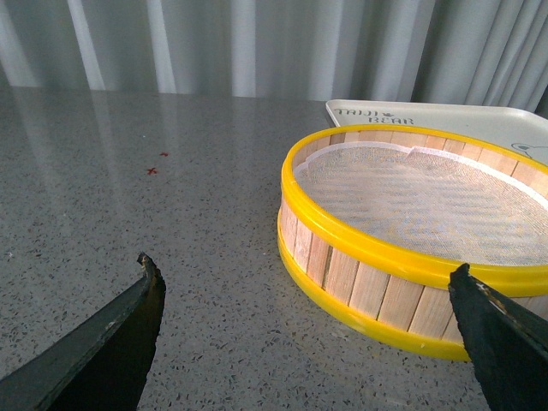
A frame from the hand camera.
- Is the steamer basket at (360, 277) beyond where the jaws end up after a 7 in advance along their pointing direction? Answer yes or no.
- no
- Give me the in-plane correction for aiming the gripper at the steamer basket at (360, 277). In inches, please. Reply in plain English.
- 1.6 in right and 2.6 in down to line up with the steamer basket at (360, 277).
